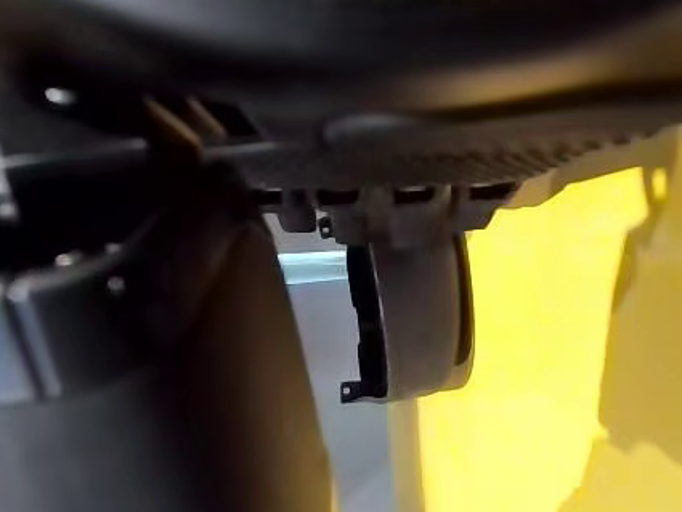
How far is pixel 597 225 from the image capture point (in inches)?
5.17

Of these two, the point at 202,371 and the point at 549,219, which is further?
the point at 549,219

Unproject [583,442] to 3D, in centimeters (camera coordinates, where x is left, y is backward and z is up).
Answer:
(-7.8, -15.5, -6.0)

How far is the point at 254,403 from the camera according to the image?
0.060 metres

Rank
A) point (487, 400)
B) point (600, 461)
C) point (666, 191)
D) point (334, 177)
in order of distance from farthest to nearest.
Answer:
point (487, 400) → point (600, 461) → point (666, 191) → point (334, 177)

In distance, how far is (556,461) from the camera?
0.562 ft

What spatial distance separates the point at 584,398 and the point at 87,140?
0.151 meters

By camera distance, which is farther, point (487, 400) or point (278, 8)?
point (487, 400)

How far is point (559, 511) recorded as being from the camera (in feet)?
0.562

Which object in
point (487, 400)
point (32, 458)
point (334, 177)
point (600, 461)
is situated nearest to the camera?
point (32, 458)

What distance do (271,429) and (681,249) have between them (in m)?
0.094

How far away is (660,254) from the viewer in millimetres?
111

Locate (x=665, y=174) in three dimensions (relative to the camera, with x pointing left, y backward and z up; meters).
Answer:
(-0.069, -0.107, 0.017)

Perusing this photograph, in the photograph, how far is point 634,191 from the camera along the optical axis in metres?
0.117

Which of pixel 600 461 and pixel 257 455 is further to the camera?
pixel 600 461

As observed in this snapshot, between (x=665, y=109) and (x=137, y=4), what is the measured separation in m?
0.063

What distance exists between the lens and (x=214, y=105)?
5.8cm

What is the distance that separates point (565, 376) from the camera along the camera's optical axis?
15.8 cm

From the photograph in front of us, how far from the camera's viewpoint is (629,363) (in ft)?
0.415

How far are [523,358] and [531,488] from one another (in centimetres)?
5.4

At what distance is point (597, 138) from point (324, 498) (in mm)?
68

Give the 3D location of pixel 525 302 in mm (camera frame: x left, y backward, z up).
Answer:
(-66, -177, -17)

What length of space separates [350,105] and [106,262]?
3.2 cm
